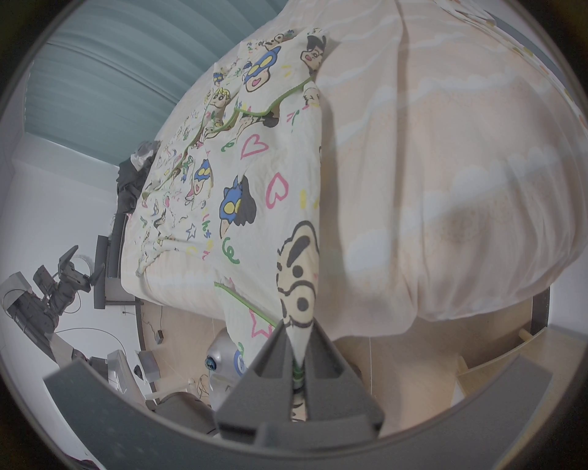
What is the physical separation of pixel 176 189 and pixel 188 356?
1278 mm

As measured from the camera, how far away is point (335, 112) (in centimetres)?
9.6

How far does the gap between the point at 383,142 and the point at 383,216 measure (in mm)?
42

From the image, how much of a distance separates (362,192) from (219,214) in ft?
0.383

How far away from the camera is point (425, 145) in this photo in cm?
6.2

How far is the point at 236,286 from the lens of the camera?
0.109 metres

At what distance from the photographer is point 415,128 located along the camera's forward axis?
0.212 feet

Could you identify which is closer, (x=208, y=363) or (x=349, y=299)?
(x=349, y=299)

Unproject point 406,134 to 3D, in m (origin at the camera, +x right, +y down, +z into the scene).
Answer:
(0.063, -0.056, 0.067)

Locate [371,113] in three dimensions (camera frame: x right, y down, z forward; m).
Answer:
(0.049, -0.076, 0.078)

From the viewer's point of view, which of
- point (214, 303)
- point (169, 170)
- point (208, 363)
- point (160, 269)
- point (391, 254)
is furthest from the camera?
point (208, 363)

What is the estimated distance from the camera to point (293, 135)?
9.6 cm

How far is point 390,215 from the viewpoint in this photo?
0.228ft

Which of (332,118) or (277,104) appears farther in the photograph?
(277,104)

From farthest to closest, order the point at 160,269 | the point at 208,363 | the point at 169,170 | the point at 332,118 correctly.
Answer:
the point at 208,363 > the point at 169,170 > the point at 160,269 > the point at 332,118

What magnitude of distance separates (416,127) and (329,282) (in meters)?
0.103

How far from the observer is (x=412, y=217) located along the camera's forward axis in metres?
0.066

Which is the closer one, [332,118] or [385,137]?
[385,137]

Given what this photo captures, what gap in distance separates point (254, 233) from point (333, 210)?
5.4cm

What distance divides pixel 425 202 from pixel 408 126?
4.6 cm

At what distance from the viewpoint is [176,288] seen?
7.58 inches

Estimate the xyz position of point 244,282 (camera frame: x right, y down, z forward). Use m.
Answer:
(-0.034, 0.033, 0.106)

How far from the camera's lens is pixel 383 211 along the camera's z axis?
0.070m
